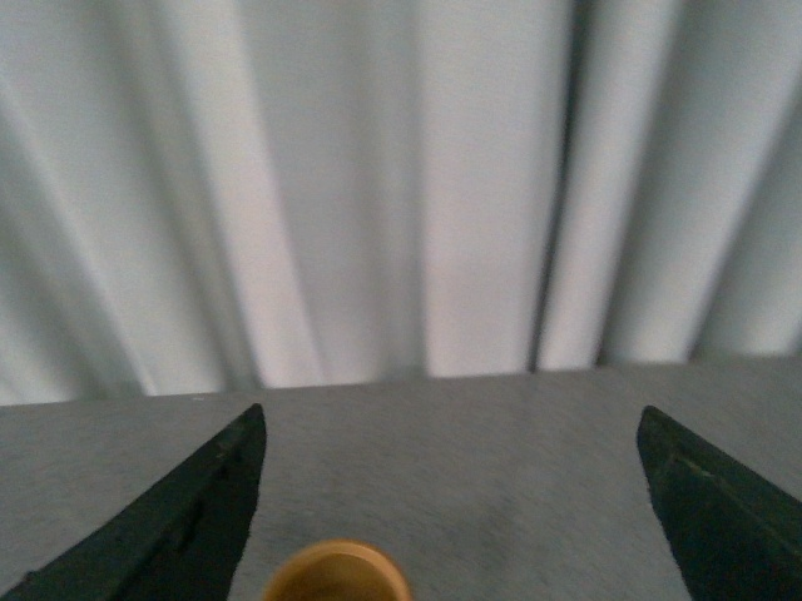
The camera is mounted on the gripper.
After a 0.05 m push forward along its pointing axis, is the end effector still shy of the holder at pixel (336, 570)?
Yes.
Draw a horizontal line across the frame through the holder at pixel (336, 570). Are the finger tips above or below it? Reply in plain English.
In the frame, the finger tips are above the holder at pixel (336, 570).
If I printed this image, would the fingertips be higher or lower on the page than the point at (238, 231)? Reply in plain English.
In the image, the fingertips appear lower than the point at (238, 231).
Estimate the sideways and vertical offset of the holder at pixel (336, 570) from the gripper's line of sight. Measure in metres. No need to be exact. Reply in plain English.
Centering the claw on the holder at pixel (336, 570) means moving it 0.05 m left and 0.20 m down.
